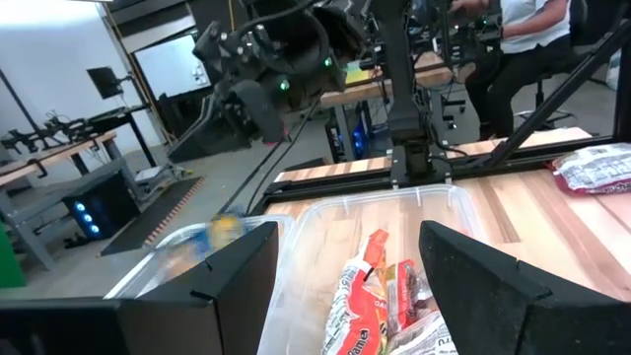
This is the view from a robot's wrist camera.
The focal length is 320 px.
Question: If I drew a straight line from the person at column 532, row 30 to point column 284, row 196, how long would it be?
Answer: My estimate is 1.74 metres.

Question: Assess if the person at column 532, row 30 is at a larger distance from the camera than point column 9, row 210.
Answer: No

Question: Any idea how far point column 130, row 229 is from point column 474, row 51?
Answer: The distance is about 3.30 metres.

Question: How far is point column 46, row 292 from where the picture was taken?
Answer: I'd say 2.43 metres.

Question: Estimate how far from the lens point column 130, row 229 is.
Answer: The depth is 3.11 metres.

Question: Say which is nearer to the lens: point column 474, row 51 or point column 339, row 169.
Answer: Point column 339, row 169 is the nearer one.

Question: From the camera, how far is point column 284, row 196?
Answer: About 0.81 metres.

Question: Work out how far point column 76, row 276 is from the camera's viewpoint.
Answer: 2.53 metres from the camera.

